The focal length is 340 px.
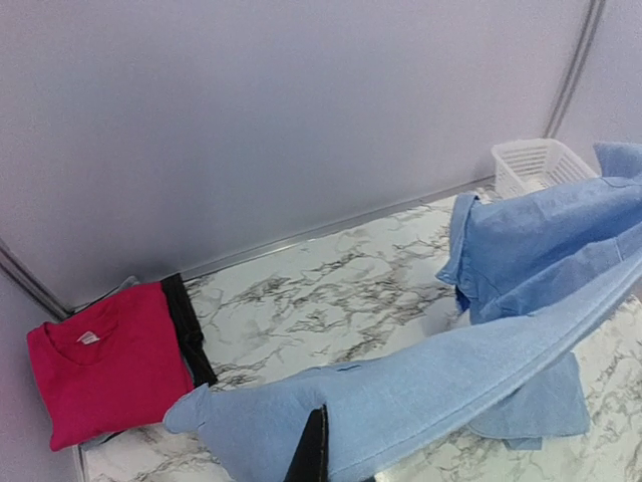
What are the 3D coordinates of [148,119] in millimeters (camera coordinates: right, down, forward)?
(-232, -166, 378)

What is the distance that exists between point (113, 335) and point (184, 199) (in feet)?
0.793

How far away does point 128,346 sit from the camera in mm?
427

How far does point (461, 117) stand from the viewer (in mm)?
582

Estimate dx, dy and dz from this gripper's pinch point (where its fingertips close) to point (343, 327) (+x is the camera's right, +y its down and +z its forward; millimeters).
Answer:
(25, 75, 438)

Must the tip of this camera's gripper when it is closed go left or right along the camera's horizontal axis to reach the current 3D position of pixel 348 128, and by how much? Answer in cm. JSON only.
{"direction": "right", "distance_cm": 3.3}

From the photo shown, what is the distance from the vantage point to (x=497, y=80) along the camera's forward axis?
536 mm

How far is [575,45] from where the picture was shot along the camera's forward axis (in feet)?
1.698

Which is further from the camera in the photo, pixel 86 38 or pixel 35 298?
pixel 35 298

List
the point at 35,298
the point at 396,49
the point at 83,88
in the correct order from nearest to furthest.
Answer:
the point at 83,88 → the point at 396,49 → the point at 35,298

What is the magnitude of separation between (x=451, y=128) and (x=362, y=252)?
0.297 m

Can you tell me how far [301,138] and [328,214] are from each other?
0.617 feet

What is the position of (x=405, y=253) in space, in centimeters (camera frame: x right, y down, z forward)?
(14.6, 1.1, 61.8)

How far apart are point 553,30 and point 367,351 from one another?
0.708 meters

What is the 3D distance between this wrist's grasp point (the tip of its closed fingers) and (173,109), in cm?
42.2

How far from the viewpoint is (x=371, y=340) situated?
1.691 feet

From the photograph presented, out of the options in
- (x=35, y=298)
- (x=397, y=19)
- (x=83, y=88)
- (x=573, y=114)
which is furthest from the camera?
(x=573, y=114)

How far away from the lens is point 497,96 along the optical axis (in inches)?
22.36

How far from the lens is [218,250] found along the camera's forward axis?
60.9 cm

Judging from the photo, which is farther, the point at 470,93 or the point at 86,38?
the point at 470,93

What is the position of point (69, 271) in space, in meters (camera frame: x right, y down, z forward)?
(-0.471, 0.043, 0.495)

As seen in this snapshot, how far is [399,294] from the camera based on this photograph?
0.565 m

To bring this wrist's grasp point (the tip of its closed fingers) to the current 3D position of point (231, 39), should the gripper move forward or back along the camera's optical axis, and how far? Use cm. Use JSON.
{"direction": "forward", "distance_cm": 25.3}

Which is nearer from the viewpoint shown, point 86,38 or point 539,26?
point 86,38

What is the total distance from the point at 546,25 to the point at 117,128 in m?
0.754

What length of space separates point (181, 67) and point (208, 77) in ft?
0.126

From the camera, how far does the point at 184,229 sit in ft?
1.775
